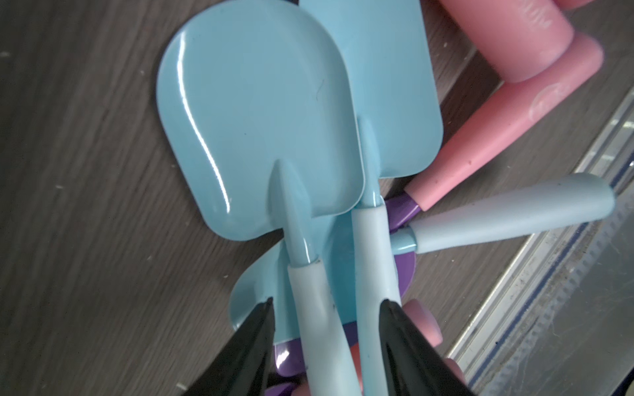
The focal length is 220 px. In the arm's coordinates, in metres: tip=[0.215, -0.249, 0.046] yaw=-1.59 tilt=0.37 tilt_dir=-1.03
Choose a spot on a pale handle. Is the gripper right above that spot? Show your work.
Pale handle: pixel (573, 200)
Where the gripper would land: (321, 313)
Gap right in the picture ≈ 0.131 m
Gap up in the picture ≈ 0.039 m
Picture right, in the arm's axes = (cos(yaw), sin(yaw)) = (cos(-1.59), sin(-1.59)) = (-0.019, -1.000)
Picture up, in the arm's axes = (-sin(yaw), cos(yaw)) = (1.000, -0.019)
Move = gap right * picture right + gap up * picture up = 0.131 * (-0.019, -1.000) + 0.039 * (1.000, -0.019) = (0.037, -0.132) m
Target = tip + move = (0.215, -0.249) + (0.037, -0.132) = (0.252, -0.381) m
Distance to move = sqrt(0.037^2 + (-0.132)^2) = 0.137 m
Lined up (within 0.02 m)? 0.137 >= 0.02, so no
